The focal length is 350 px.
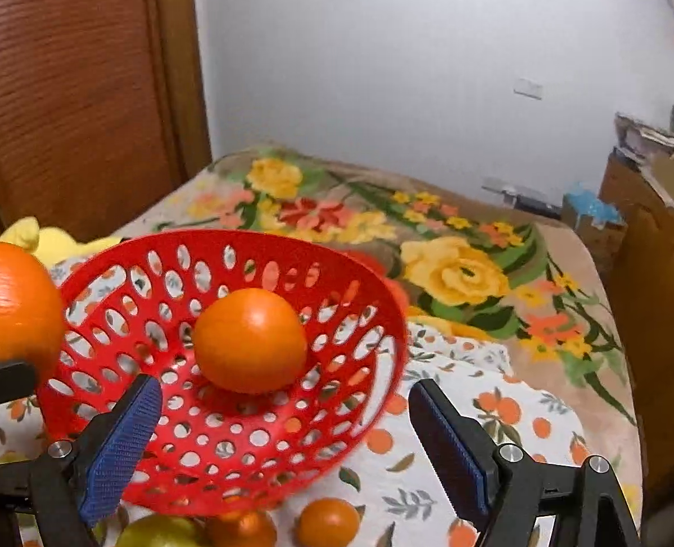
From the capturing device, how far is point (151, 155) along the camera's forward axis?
1.055m

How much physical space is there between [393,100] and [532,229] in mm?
1125

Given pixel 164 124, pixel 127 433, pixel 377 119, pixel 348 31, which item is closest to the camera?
pixel 127 433

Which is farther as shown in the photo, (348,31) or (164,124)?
(348,31)

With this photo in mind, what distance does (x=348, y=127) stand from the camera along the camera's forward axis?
1939 mm

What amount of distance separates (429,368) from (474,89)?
1.809 meters

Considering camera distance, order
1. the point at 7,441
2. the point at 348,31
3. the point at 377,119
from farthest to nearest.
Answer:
the point at 377,119 > the point at 348,31 > the point at 7,441

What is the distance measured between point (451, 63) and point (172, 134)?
56.61 inches

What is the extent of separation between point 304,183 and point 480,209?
0.639 m

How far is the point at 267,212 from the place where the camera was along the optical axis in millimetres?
1052

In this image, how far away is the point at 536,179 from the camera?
175.5cm

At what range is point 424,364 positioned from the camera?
0.981ft

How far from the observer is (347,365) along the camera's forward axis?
23.4 centimetres

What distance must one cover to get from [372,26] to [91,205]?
1624 mm

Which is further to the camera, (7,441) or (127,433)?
(7,441)

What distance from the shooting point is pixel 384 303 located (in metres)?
0.221

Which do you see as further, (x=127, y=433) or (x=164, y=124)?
(x=164, y=124)

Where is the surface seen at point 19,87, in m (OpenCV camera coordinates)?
(-0.758, -0.486, 0.488)

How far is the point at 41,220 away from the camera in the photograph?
2.222 ft

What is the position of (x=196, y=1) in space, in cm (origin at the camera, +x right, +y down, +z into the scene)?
(-79.0, -172.7, 153.8)

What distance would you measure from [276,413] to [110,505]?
0.199 meters

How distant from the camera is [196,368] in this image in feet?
0.904

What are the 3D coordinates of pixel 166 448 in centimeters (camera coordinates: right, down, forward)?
(-12.4, 13.2, 21.1)
